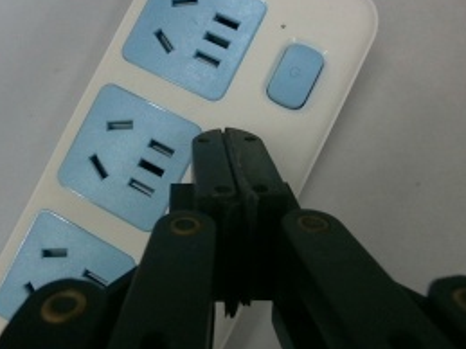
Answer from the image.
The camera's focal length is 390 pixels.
**teleop here, will the blue switch fit between the pads at 30 millimeters open?**
Yes.

**From the camera, how far is the blue switch?**
112 millimeters.

**Estimate the actual length of the blue switch.**
19 millimeters.

